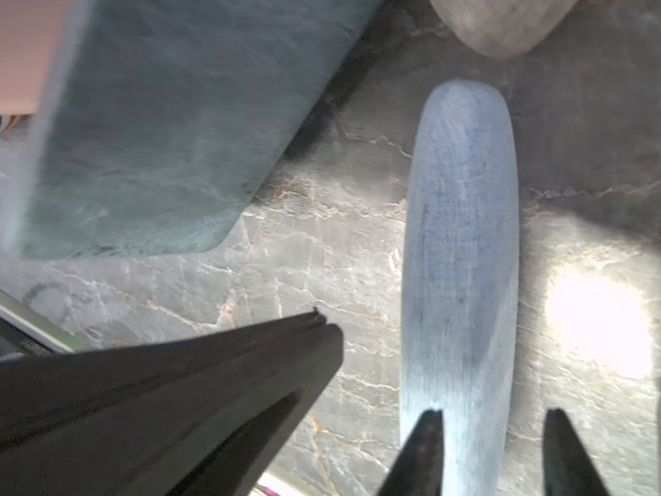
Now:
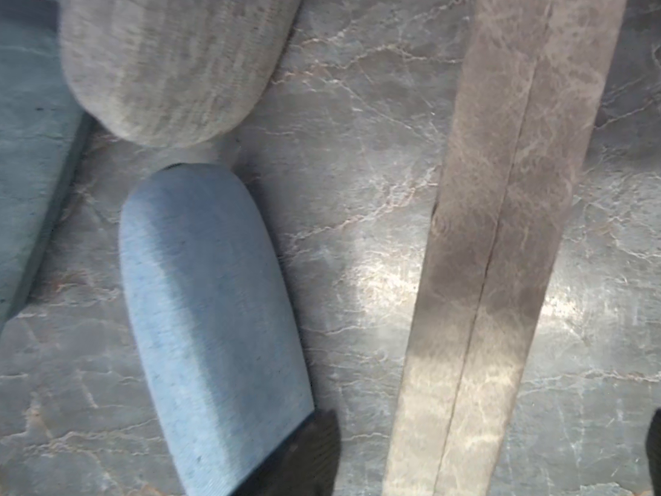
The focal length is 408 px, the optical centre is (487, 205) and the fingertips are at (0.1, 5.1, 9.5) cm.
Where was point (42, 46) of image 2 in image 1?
out of view
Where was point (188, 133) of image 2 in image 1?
[514, 38]
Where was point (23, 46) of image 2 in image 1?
out of view
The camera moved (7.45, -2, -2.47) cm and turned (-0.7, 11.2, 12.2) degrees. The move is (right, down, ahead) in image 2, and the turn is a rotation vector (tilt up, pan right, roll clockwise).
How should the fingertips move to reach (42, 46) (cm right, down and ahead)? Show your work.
In image 1: out of view, so can't triangulate
Estimated depth: about 13.1 cm
Right of the camera: about -14.4 cm
Down from the camera: about -4.8 cm
From the fingertips = (right, down, depth) - fingertips = (-14.4, -4.8, 13.1) - (0.1, 5.1, 9.5) = (-14.5, -9.9, 3.6) cm
Is that point where the fingertips would close? no
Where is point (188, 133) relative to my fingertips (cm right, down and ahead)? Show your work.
In image 1: (514, 38)
Lens distortion: small
With the camera's turn undone = (514, 38) rotated by (0.7, -11.2, -12.2) degrees = (397, 36)
Shift in x = 397 - 188 = 209 px
Pixels from centre = 397 - 487 = -90 px
Depth = (focal length * move right - pixels from centre * move ahead) / shift = (408 * 7.45 - (-90) * (-2.47)) / 209 = (3039.6 - 222.3) / 209 = 2817.3 / 209 = 13.5 cm
Right of the camera: about -9.9 cm
Down from the camera: about -2.2 cm
From the fingertips = (right, down, depth) - fingertips = (-9.9, -2.2, 13.5) - (0.1, 5.1, 9.5) = (-10.0, -7.3, 4.0) cm
Is that point where the fingertips would close? no
